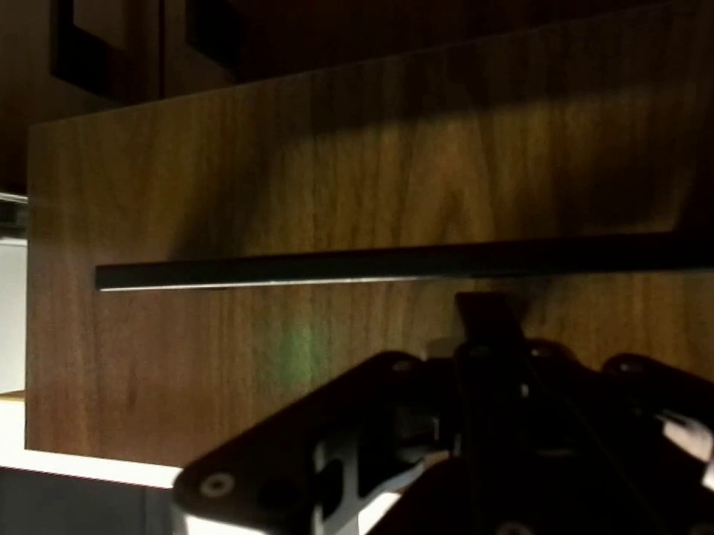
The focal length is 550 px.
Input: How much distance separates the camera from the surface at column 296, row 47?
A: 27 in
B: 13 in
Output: B
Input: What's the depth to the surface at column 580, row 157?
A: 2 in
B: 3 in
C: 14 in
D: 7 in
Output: D
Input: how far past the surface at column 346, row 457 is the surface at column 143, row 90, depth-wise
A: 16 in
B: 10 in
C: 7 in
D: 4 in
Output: B
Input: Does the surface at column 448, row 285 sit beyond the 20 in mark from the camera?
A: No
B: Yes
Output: A
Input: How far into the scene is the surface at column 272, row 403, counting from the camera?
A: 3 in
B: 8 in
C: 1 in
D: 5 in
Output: B
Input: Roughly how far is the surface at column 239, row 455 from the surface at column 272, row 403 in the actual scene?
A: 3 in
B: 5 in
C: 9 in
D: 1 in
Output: B
